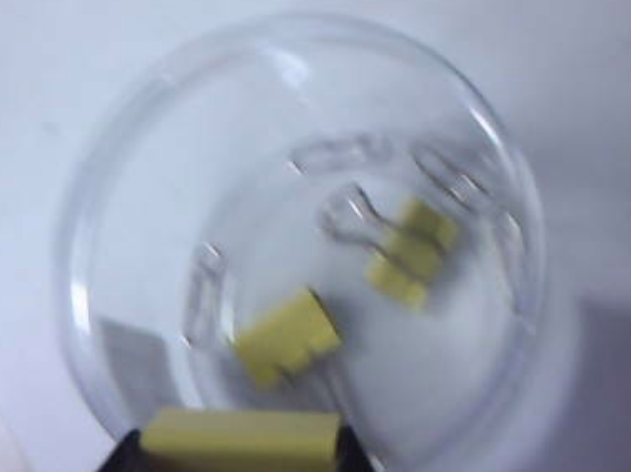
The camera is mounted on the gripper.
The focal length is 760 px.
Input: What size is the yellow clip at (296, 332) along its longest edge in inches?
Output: 1.0
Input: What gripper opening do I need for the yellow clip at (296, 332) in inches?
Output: 0.7
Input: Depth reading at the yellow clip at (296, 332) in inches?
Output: 7.8
